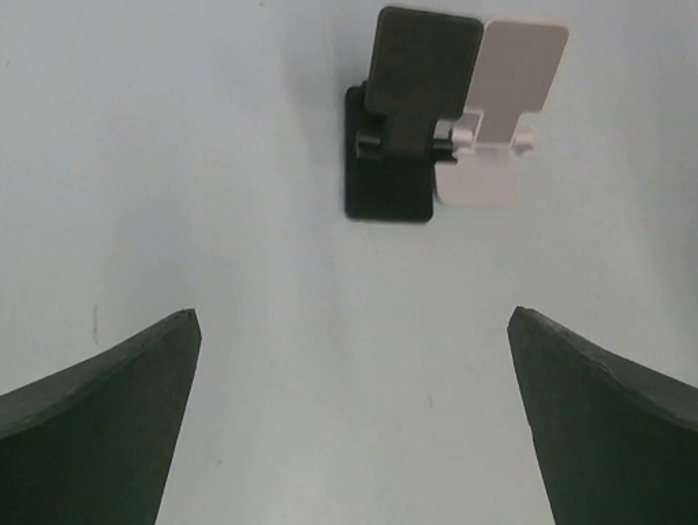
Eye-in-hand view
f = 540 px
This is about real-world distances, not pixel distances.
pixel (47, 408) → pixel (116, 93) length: 38 centimetres
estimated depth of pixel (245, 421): 37 centimetres
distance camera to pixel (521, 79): 36 centimetres
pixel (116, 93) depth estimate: 40 centimetres
